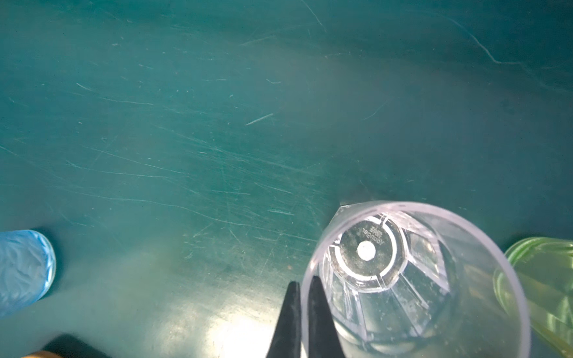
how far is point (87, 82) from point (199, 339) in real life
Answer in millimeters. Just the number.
246
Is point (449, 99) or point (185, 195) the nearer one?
point (449, 99)
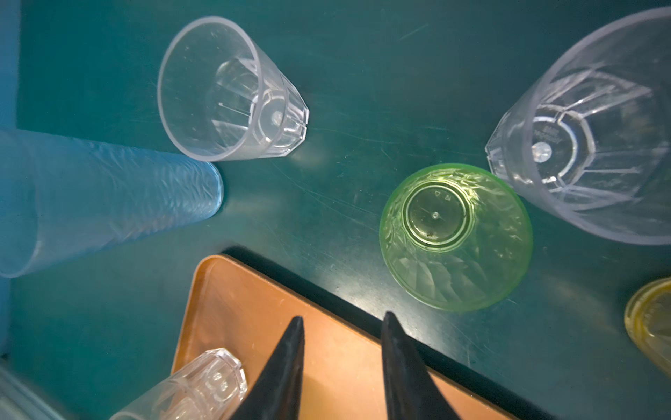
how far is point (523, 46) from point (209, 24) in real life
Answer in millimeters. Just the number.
217
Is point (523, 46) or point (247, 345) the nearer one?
point (523, 46)
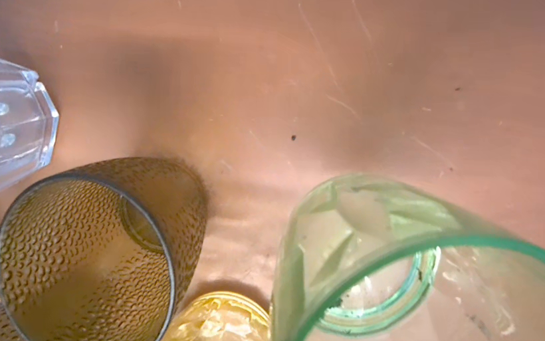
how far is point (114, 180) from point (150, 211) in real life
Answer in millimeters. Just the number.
18
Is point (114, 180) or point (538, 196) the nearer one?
point (114, 180)
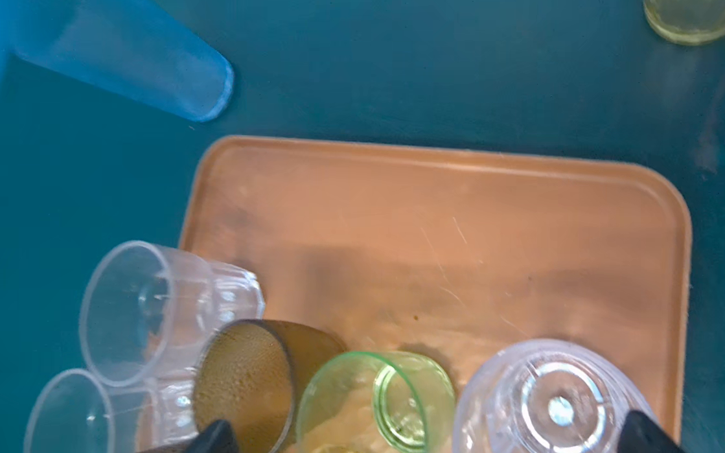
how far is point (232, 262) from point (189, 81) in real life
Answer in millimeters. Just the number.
149
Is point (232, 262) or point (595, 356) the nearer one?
point (595, 356)
